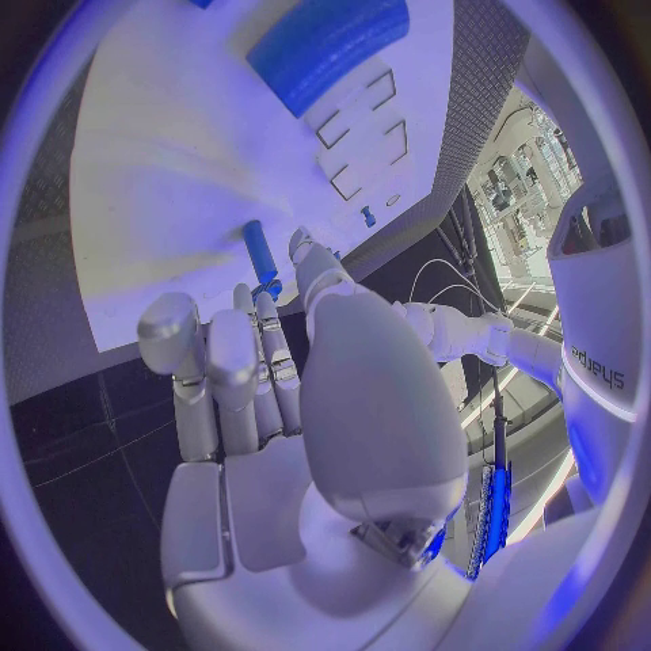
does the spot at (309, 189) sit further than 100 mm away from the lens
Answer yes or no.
Yes.
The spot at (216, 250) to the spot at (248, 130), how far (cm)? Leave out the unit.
8.6
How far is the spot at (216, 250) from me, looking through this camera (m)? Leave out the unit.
0.137
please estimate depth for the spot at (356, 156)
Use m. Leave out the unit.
0.111
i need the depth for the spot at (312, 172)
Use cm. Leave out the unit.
12.9
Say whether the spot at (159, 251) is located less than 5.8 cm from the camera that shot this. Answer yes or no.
No.
